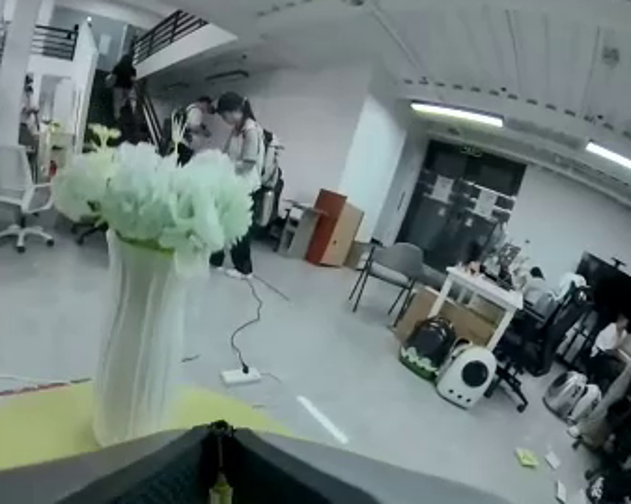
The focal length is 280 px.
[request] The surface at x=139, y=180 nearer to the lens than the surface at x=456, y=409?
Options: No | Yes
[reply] Yes
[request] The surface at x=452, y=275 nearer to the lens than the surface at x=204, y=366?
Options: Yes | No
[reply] No
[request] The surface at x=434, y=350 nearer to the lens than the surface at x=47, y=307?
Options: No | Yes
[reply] No
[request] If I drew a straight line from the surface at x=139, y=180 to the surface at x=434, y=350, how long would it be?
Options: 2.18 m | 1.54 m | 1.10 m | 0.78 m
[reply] 2.18 m
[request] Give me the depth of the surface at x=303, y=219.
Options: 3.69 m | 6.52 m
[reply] 3.69 m
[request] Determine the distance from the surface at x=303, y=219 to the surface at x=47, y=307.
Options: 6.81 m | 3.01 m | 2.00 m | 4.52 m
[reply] 3.01 m
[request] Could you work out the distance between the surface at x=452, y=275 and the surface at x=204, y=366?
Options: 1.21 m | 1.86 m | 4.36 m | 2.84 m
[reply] 1.86 m
